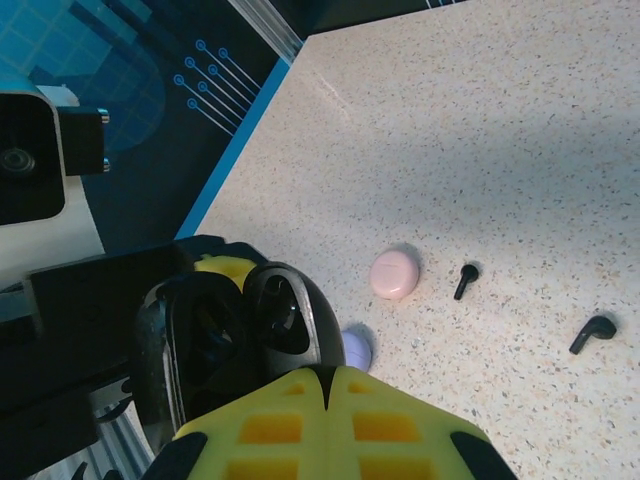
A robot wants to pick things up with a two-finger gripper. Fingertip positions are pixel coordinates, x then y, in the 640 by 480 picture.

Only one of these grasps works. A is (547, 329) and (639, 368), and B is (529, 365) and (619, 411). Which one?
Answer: A

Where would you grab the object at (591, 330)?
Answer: [[566, 324], [624, 358]]

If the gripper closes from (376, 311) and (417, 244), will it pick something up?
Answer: Yes

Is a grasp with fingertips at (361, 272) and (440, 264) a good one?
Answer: Yes

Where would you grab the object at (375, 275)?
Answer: [[374, 305], [419, 249]]

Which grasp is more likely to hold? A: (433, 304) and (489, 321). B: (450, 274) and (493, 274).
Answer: B

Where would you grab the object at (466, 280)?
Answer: [[451, 277], [486, 288]]

